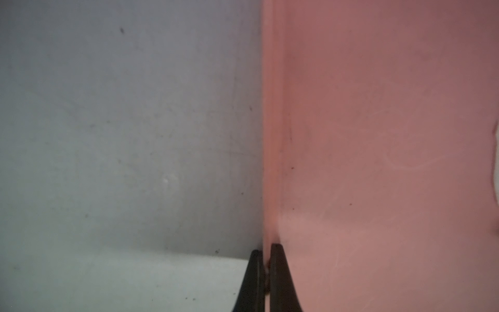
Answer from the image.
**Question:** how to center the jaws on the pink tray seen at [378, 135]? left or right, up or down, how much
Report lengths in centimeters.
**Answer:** 5.6 cm to the right, 6.0 cm up

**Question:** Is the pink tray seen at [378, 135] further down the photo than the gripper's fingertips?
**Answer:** No

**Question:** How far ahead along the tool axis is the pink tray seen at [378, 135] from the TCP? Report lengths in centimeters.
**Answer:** About 1.1 cm

